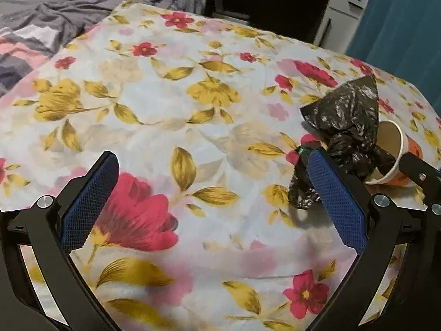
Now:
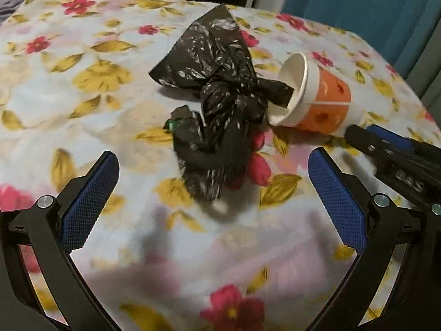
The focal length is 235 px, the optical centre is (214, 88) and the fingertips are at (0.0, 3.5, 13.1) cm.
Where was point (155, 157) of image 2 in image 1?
[262, 166]
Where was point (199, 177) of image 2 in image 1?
[300, 191]
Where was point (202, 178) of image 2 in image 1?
[301, 193]
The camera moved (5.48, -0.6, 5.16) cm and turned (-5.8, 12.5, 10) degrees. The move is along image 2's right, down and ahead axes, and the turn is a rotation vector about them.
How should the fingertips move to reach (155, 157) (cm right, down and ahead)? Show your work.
In image 1: (262, 166)
Lens distortion: too large to triangulate
Estimated depth ≈ 17.4 cm
Right of the camera ≈ -4.6 cm
Down from the camera ≈ 5.4 cm
Offset = (right, down, depth) - fingertips = (-4.6, 5.4, 17.4) - (0.0, 3.5, 13.1) = (-4.6, 1.9, 4.3) cm
Between the fingers? no
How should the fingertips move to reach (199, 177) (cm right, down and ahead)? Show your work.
In image 1: (300, 191)
Lens distortion: too large to triangulate
Estimated depth ≈ 13.6 cm
Right of the camera ≈ -0.9 cm
Down from the camera ≈ 5.5 cm
Offset = (right, down, depth) - fingertips = (-0.9, 5.5, 13.6) - (0.0, 3.5, 13.1) = (-0.9, 2.0, 0.5) cm
Between the fingers? no
